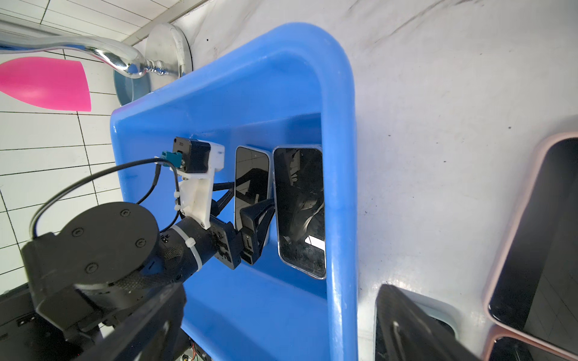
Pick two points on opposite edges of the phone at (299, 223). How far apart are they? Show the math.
Real size ≈ 14.9 cm
Endpoints: (296, 145), (302, 271)
Apparent size = √((302 - 296)² + (271 - 145)²) = 126 px
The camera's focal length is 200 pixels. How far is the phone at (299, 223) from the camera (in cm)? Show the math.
Distance from the camera = focal length × real size / apparent size = 200 × 14.9 / 126 = 23.7 cm
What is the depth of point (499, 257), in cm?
17.1
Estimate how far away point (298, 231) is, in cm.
25.0
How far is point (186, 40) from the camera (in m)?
0.371
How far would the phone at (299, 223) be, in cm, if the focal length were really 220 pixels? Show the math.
Distance from the camera = focal length × real size / apparent size = 220 × 14.9 / 126 = 26.0 cm
